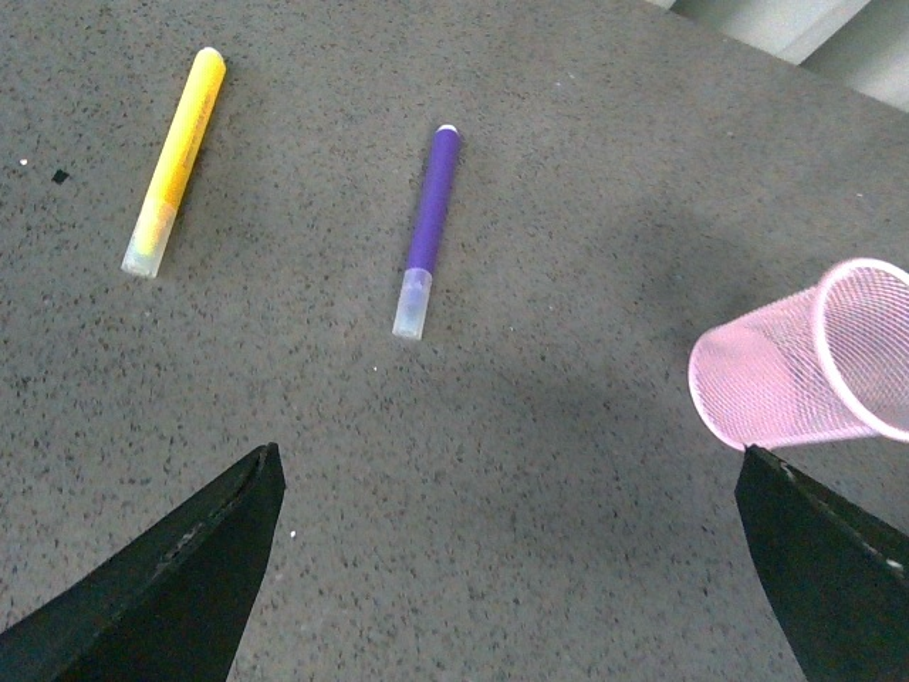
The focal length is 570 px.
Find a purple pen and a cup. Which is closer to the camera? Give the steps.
Purple pen: pixel (429, 229), depth ≈ 30.9 cm
Cup: pixel (806, 375), depth ≈ 25.8 cm
Depths: 25.8 < 30.9
Closer to the camera: cup
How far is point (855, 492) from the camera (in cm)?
34.8
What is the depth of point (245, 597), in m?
0.086
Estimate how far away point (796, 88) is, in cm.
46.2
